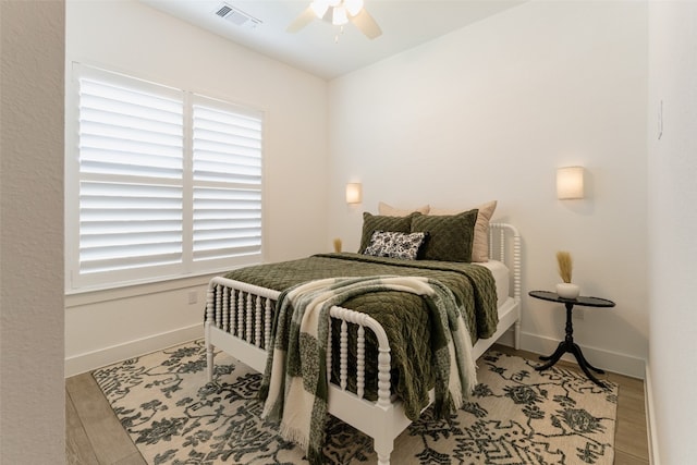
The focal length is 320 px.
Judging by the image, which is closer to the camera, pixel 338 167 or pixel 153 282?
pixel 153 282

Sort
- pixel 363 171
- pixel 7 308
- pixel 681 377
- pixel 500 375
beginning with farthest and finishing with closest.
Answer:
pixel 363 171, pixel 500 375, pixel 681 377, pixel 7 308

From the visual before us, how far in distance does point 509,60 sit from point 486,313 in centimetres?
233

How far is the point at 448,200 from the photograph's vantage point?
3.37m

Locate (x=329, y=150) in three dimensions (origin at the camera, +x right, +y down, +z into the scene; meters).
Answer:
(-0.27, -1.15, 4.54)

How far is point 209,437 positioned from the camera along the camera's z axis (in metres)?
1.77

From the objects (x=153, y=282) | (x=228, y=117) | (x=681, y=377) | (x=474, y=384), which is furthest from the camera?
(x=228, y=117)

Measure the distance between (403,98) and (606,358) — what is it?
10.2 ft

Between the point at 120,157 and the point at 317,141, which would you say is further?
the point at 317,141

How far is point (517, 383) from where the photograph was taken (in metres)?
2.31

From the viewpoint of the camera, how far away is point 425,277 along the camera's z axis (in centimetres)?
208

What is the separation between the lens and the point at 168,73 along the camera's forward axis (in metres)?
2.99

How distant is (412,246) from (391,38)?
224 centimetres

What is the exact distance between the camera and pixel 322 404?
4.86 ft

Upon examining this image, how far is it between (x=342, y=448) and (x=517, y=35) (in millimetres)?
3498

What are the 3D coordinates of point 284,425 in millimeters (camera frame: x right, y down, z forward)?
(-311, 941, 1582)

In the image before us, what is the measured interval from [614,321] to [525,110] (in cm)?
188

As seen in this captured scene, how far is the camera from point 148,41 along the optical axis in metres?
2.87

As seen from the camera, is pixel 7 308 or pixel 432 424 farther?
pixel 432 424

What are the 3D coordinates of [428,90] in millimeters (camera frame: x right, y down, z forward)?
(869, -1536, 3516)

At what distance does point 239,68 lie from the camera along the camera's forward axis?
3.52m

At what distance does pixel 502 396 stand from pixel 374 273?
3.82 ft

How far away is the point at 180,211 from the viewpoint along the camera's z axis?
121 inches
